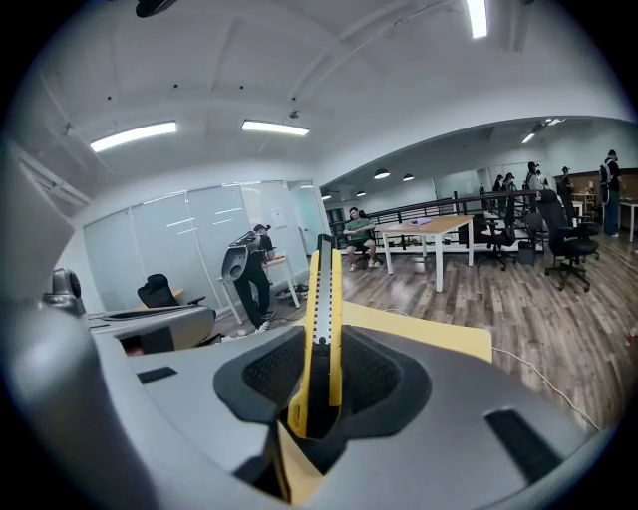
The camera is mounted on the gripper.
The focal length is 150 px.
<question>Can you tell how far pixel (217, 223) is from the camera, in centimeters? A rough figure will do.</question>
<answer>240 cm</answer>
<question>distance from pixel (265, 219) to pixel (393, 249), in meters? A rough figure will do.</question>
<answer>2.83 m</answer>
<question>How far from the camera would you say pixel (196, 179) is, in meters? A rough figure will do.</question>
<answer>2.13 m</answer>
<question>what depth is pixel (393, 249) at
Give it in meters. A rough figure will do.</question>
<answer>3.15 m</answer>
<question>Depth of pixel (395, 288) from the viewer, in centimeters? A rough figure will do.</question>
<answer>180 cm</answer>
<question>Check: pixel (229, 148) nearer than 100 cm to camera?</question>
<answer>No</answer>
